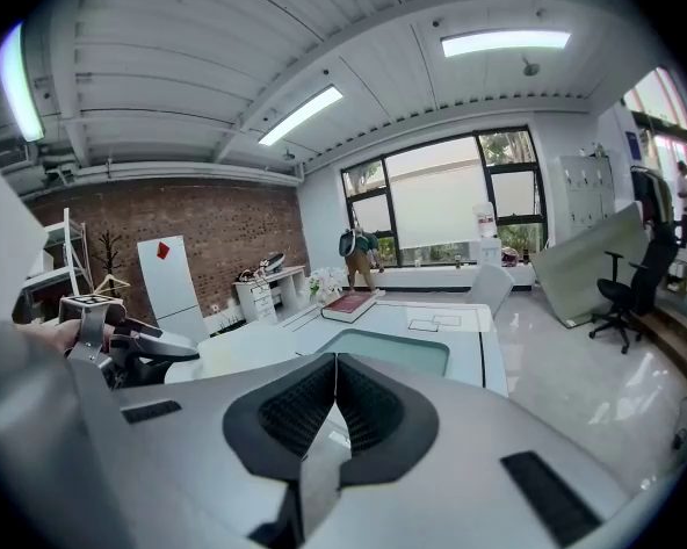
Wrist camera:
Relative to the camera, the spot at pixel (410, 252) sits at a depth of 3.180 m.
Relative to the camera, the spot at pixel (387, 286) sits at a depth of 3.327 m.
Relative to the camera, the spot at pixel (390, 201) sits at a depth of 3.107 m.
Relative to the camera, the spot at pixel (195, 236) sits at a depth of 2.176 m.
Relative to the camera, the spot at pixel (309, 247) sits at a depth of 4.170 m.
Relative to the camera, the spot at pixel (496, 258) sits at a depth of 1.924 m.
